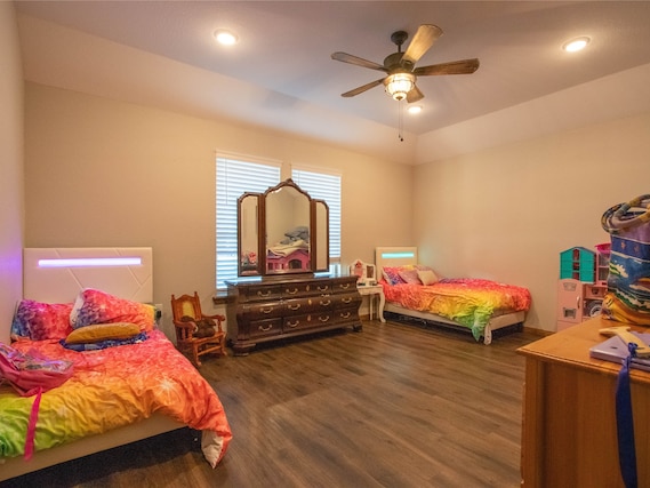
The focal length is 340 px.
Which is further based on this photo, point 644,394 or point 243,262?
point 243,262

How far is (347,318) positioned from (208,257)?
6.55 feet

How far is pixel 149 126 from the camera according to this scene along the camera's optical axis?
3.74 m

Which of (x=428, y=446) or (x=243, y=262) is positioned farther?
(x=243, y=262)

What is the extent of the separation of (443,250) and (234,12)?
4.68m

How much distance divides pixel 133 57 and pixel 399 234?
181 inches

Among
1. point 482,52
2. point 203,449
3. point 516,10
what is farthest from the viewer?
point 482,52

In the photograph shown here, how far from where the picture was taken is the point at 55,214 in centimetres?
327

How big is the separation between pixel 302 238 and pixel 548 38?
334cm

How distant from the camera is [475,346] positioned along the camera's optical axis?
4.01 m

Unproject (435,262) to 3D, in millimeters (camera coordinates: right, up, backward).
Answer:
(1985, -328, -5999)

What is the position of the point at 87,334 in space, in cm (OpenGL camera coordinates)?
(-181, -69, -260)

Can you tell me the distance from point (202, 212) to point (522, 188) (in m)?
4.42

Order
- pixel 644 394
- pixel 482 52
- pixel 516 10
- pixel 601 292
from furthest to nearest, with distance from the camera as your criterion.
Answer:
pixel 601 292 → pixel 482 52 → pixel 516 10 → pixel 644 394

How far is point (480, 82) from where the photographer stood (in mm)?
3748

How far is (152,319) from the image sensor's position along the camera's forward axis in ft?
10.6

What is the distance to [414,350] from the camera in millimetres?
3911

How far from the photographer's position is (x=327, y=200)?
5.18 meters

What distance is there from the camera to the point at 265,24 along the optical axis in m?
2.75

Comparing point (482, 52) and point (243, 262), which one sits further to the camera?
point (243, 262)

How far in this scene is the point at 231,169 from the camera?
14.1 feet

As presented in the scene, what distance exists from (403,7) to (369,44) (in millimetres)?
521

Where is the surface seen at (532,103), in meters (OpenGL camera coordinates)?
(2.65, 1.79, -4.25)
